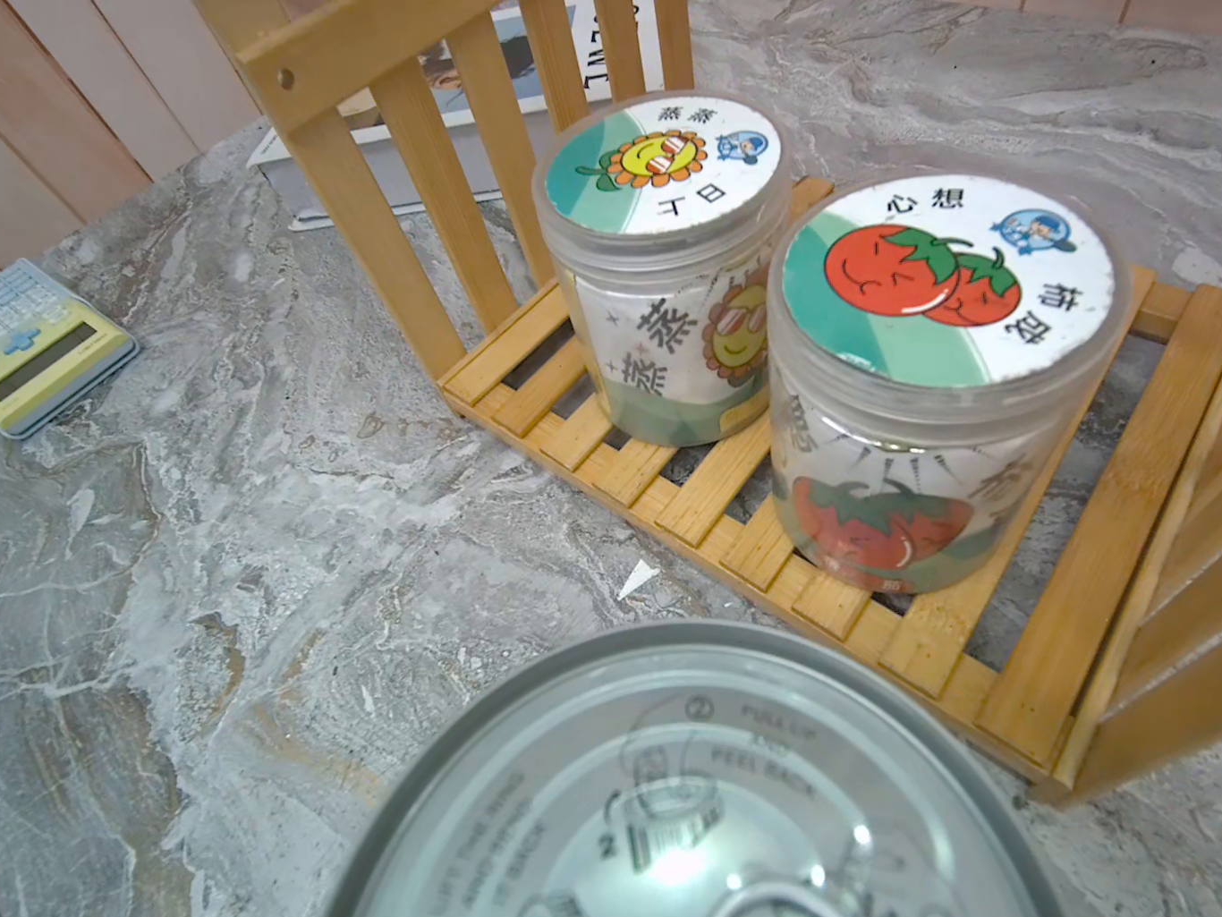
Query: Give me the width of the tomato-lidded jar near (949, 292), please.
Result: 3.2in
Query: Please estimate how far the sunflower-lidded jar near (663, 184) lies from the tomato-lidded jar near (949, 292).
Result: 3.6in
